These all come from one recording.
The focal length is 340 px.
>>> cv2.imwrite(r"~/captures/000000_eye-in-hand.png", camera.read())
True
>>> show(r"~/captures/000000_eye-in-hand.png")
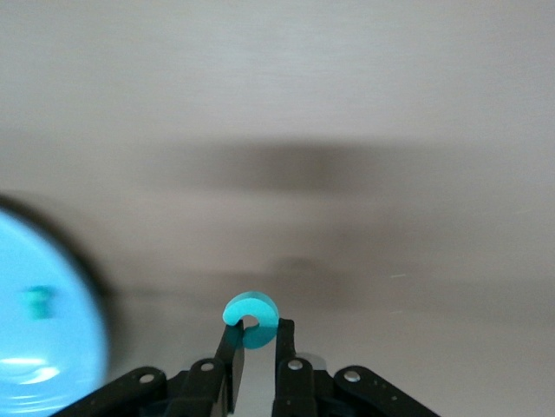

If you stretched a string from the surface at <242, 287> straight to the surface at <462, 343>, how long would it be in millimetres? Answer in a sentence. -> The straight-line distance between the surface at <242, 287> and the surface at <462, 343> is 162 millimetres.
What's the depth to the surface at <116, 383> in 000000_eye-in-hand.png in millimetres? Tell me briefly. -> The depth of the surface at <116, 383> in 000000_eye-in-hand.png is 107 millimetres.
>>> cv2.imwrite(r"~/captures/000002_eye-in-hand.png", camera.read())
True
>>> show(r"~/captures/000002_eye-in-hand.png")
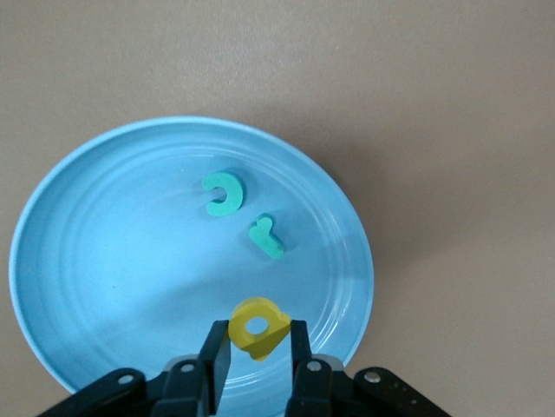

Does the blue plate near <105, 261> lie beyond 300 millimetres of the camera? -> No
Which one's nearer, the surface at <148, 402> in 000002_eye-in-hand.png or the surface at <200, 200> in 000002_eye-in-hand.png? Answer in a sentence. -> Of the surface at <148, 402> in 000002_eye-in-hand.png and the surface at <200, 200> in 000002_eye-in-hand.png, the camera is closer to the surface at <148, 402> in 000002_eye-in-hand.png.
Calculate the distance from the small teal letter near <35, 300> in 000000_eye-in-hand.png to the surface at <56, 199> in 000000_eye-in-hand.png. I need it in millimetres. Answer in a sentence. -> The Euclidean distance from the small teal letter near <35, 300> in 000000_eye-in-hand.png to the surface at <56, 199> in 000000_eye-in-hand.png measures 74 millimetres.
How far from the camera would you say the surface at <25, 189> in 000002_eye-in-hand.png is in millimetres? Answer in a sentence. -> The camera is separated from the surface at <25, 189> in 000002_eye-in-hand.png by 190 millimetres.
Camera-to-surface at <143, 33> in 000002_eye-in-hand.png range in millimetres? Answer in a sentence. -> Along the camera's viewing axis, the surface at <143, 33> in 000002_eye-in-hand.png is 171 millimetres out.
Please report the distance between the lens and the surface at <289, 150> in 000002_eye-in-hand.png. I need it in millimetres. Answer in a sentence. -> From the lens, the surface at <289, 150> in 000002_eye-in-hand.png is about 172 millimetres away.
